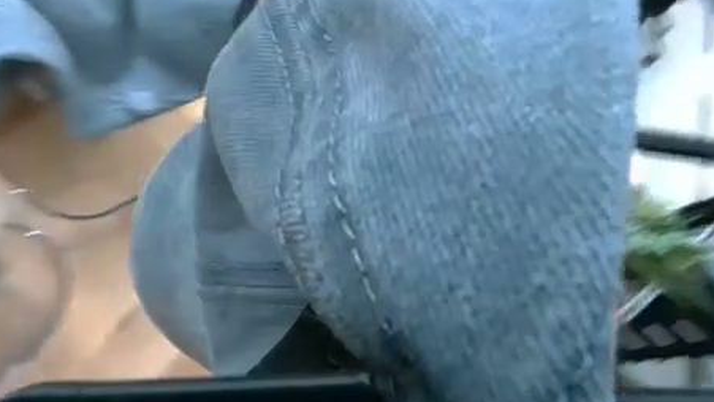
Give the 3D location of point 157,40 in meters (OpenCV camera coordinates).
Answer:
(-0.118, -0.095, 0.299)

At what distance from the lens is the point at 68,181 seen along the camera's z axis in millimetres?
349

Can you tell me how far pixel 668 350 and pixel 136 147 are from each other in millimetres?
812

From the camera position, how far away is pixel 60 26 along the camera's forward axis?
0.910ft

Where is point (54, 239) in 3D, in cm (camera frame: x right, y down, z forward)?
(-19.9, 2.6, 33.3)

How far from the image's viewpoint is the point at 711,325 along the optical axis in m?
0.74

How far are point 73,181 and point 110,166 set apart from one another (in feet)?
0.09

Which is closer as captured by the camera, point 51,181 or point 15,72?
point 15,72

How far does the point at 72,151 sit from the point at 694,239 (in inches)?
23.34

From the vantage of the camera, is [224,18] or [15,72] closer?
[15,72]

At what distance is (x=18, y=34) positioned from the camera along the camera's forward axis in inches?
9.05

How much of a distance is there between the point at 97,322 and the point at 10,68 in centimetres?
16.8

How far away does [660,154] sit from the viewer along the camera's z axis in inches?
22.72

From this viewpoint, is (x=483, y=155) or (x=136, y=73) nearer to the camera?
(x=483, y=155)

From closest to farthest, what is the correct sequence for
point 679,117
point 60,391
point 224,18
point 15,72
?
point 60,391 < point 15,72 < point 224,18 < point 679,117

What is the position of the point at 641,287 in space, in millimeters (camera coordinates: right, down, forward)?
(345, 105, 625)

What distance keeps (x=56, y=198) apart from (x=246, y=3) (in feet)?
0.61

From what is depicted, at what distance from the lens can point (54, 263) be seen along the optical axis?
32.9 centimetres

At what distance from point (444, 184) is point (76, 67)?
0.910 feet

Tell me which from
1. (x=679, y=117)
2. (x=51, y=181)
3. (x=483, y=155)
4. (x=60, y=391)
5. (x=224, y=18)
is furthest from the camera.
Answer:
(x=679, y=117)

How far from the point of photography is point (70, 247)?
1.104 feet

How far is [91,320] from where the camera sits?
1.081 feet

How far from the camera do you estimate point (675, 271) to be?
0.54 meters
